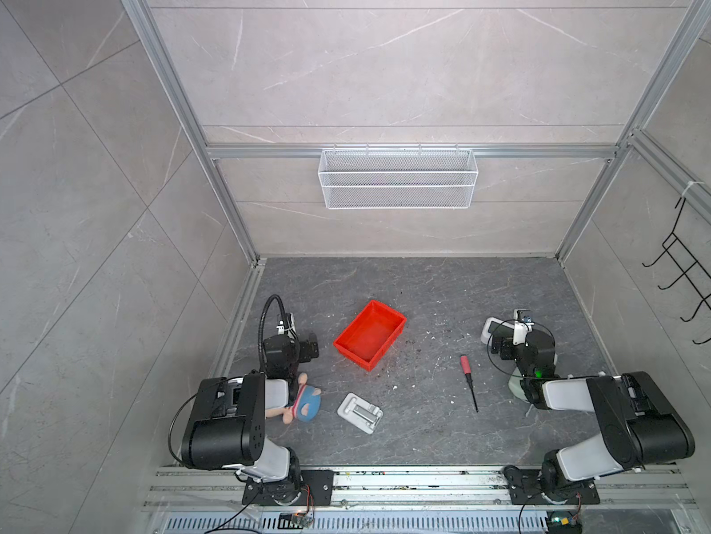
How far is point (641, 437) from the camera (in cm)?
44.6
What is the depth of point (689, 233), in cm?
75.7
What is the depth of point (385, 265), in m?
1.209
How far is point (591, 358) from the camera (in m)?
0.973
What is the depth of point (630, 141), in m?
0.897
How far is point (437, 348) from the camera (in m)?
0.989
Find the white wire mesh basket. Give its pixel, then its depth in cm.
(347, 177), 92.1 cm
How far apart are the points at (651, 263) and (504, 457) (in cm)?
61.8
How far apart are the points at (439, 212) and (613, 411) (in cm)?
80.3
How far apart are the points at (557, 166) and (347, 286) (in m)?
0.781
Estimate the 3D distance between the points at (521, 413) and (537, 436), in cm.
6.2
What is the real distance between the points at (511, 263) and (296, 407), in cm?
89.1
